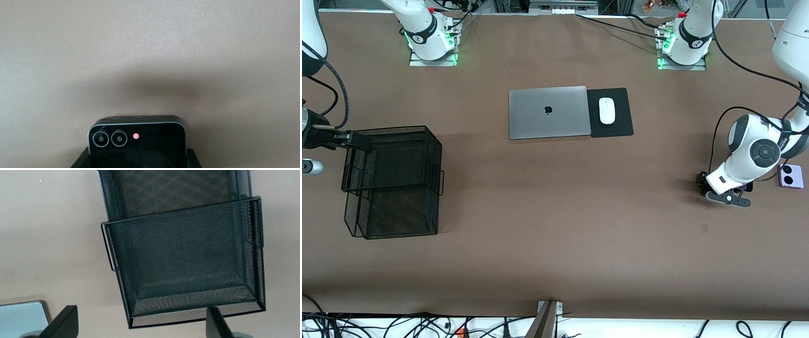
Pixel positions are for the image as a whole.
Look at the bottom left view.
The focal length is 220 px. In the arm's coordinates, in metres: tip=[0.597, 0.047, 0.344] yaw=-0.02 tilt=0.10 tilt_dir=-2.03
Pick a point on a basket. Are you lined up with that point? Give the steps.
Basket: at (182, 237)
Spot straight below the gripper: (158, 228)
Error right in the image ≈ 0.055 m
Error up in the image ≈ -0.023 m
Image right, in the arm's axes = (cos(yaw), sin(yaw)) = (cos(-0.02), sin(-0.02)) = (1.000, -0.020)
Image up, in the arm's axes = (-sin(yaw), cos(yaw)) = (0.020, 1.000)
Move = error right × image right + error up × image up = 0.055 × (1.000, -0.020) + (-0.023) × (0.020, 1.000) = (0.055, -0.024) m
Target = tip + move = (0.597, 0.047) + (0.055, -0.024) = (0.652, 0.023) m
Distance to move = √(0.055² + (-0.024)²) = 0.060 m
Lined up (within 0.02 m)? 0.060 ≥ 0.02, so no
